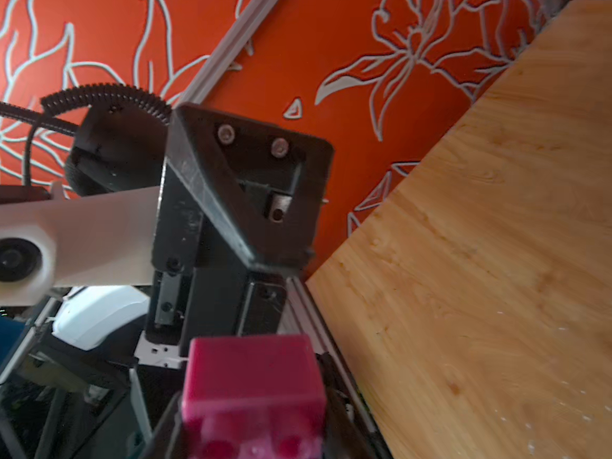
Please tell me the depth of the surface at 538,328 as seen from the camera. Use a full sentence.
Measured from the camera, the surface at 538,328 is 0.478 m away.

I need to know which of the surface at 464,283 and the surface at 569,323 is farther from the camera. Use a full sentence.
In this photo, of the surface at 464,283 and the surface at 569,323, the more distant one is the surface at 464,283.

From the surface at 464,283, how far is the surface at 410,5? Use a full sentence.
A string stretched from the surface at 464,283 to the surface at 410,5 would measure 0.475 m.

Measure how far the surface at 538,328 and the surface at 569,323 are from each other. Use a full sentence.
Measured point to point, the surface at 538,328 and the surface at 569,323 are 0.030 m apart.

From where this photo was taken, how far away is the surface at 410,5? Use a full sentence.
The camera depth at the surface at 410,5 is 0.673 m.

